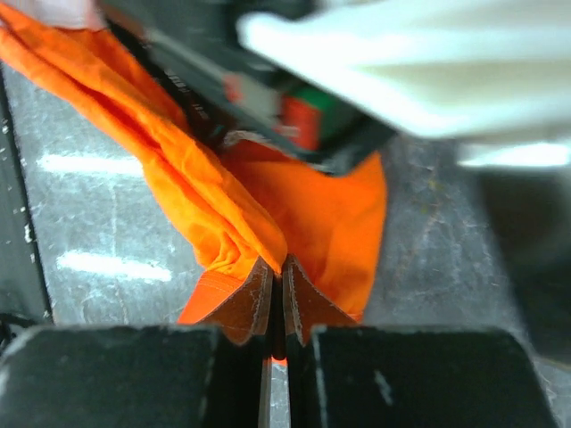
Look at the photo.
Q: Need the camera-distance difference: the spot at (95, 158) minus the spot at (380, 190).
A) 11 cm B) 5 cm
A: B)
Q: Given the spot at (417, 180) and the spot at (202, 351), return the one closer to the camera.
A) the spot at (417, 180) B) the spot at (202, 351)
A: B)
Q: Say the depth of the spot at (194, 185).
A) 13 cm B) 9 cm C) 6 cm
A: A)
